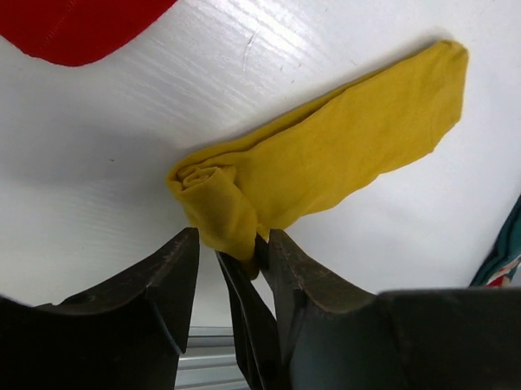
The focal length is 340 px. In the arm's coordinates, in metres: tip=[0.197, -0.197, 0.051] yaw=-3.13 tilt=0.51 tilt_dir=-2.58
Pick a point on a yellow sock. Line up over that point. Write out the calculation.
Yellow sock: pixel (248, 185)
Spot straight below the gripper: (216, 210)
Gap right in the picture ~ 0.026 m
Gap up in the picture ~ -0.004 m
Picture right, in the arm's axes = (cos(yaw), sin(yaw)) = (cos(-3.13), sin(-3.13)) = (-1.000, -0.012)
Picture up, in the arm's axes = (-sin(yaw), cos(yaw)) = (0.012, -1.000)
Move = gap right * picture right + gap up * picture up = 0.026 * (-1.000, -0.012) + (-0.004) * (0.012, -1.000) = (-0.026, 0.004) m
New position = tip + move = (0.197, -0.197) + (-0.026, 0.004) = (0.171, -0.193) m
Distance to move = sqrt((-0.026)**2 + 0.004**2) = 0.026 m
Lined up already (within 0.02 m)? 0.026 >= 0.02, so no
